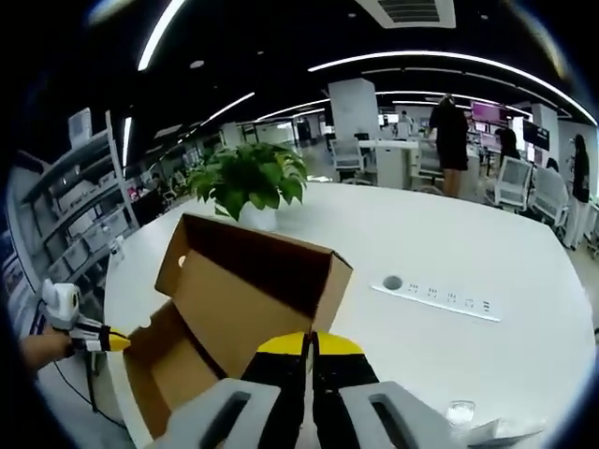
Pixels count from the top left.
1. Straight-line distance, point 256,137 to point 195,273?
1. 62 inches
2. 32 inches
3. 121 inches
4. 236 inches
4.
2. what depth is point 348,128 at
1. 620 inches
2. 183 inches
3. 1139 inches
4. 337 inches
2.
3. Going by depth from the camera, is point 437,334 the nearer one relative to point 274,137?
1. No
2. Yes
2.
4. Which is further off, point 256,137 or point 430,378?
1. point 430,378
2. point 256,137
2.
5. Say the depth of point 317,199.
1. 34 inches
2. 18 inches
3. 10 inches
1.
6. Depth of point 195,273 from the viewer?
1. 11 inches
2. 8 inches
1.
